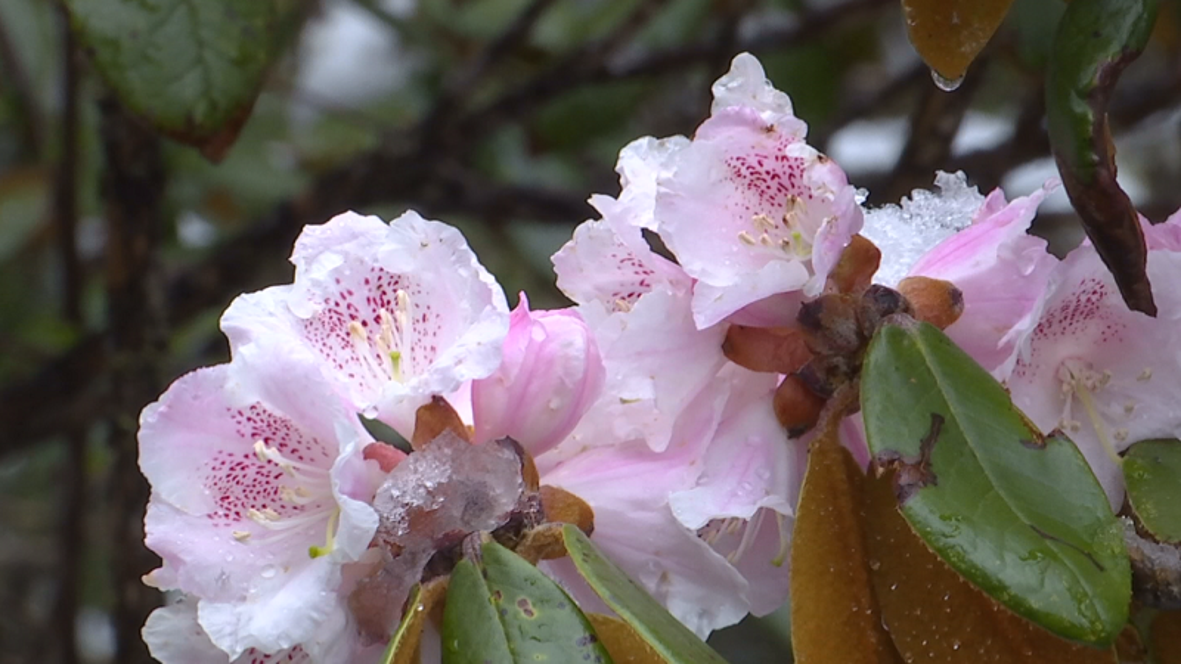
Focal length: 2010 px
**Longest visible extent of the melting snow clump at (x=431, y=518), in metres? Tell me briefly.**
0.040 m.

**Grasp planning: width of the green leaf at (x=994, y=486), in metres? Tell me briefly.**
I'd put it at 0.030 m.

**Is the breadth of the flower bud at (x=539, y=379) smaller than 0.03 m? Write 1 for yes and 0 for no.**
1

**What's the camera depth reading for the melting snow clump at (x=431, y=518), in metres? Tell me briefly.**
About 0.359 m.

